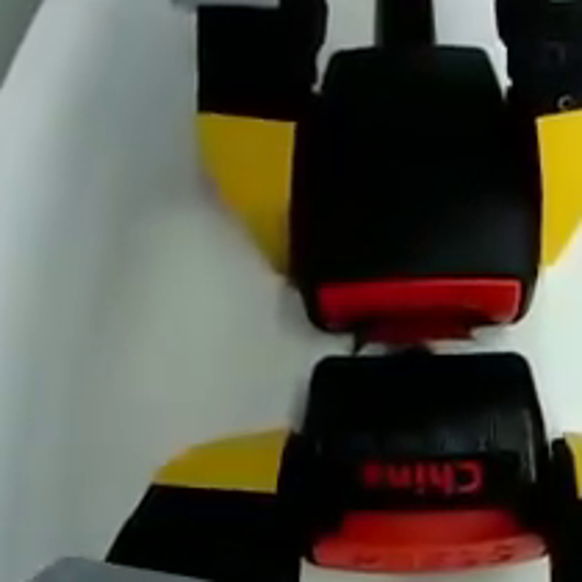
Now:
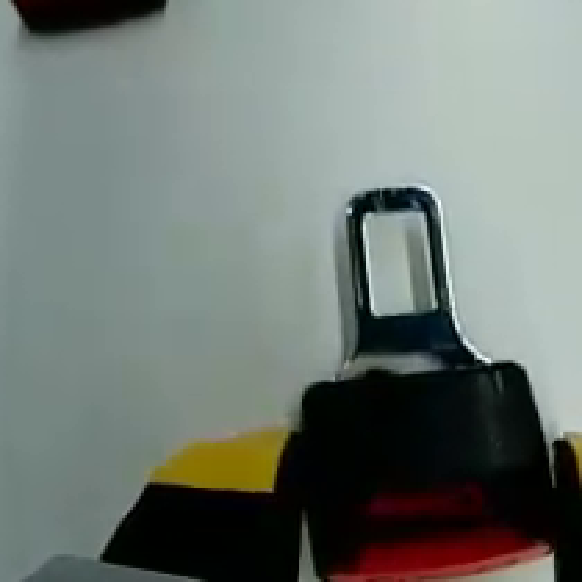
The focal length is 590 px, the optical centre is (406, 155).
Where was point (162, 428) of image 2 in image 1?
out of view
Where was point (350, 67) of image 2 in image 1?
out of view
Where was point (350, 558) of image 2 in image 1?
on the gripper
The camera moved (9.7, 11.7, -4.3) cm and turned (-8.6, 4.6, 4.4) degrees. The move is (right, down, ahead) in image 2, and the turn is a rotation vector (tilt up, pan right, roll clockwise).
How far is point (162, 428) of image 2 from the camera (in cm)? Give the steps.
Same point in image 1: out of view, so can't triangulate
Depth by eye ≈ 12.6 cm
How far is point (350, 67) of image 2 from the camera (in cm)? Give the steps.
Same point in image 1: out of view, so can't triangulate
Depth by eye ≈ 16.7 cm
